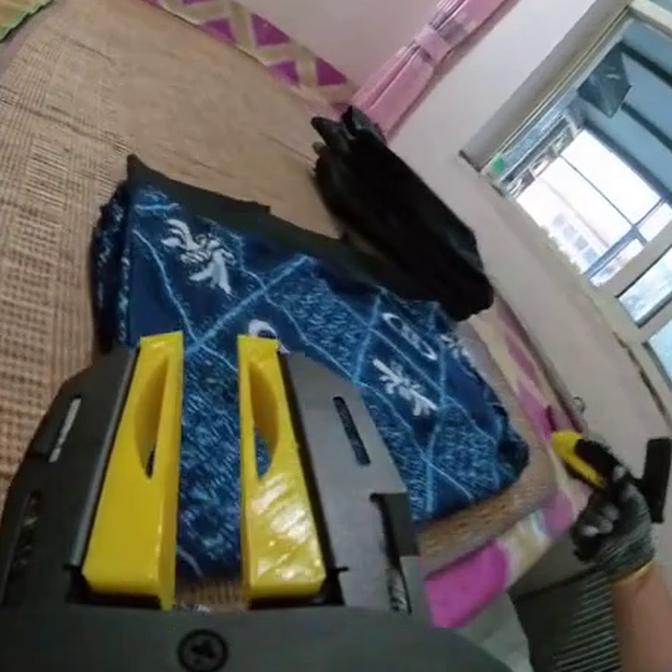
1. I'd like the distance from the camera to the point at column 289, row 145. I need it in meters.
Approximately 0.947 m.
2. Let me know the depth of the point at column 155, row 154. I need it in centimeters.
Somewhere near 47.4 cm.
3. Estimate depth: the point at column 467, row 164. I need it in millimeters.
I'd estimate 1896 mm.
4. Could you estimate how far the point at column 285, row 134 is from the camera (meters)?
0.989 m, roughly.
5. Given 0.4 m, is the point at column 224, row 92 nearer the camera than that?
no
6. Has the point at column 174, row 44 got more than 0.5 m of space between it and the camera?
yes
